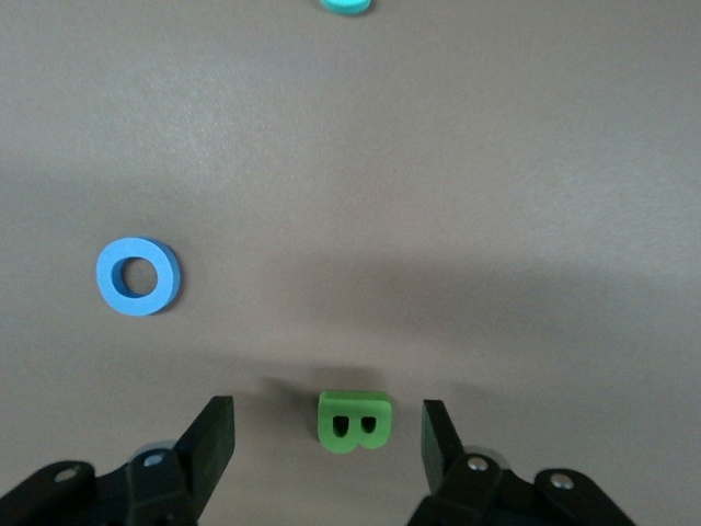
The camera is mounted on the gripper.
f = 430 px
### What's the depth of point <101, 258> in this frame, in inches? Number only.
6.8

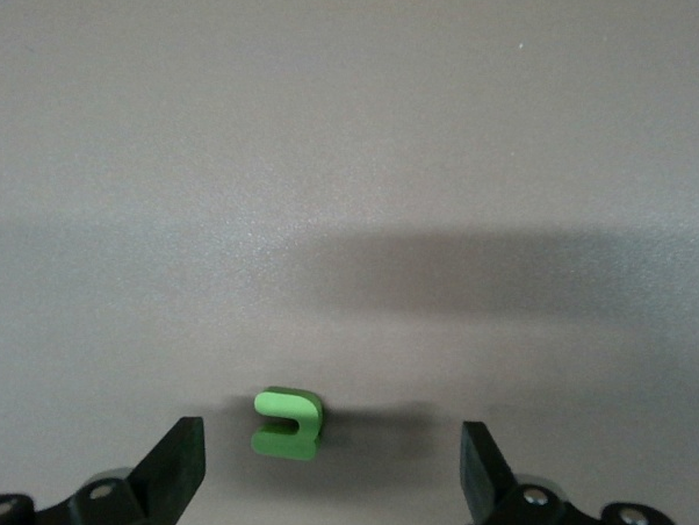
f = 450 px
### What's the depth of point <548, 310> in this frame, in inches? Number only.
6.2

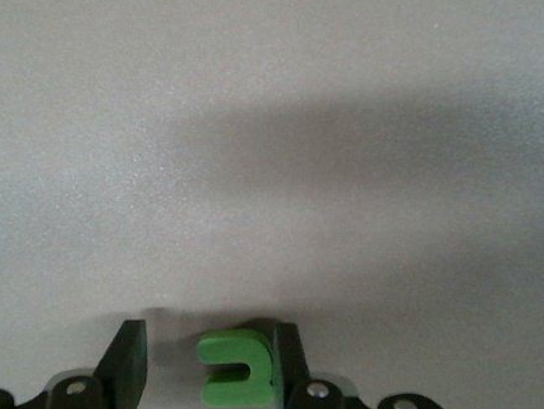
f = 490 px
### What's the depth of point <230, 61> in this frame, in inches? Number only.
6.2

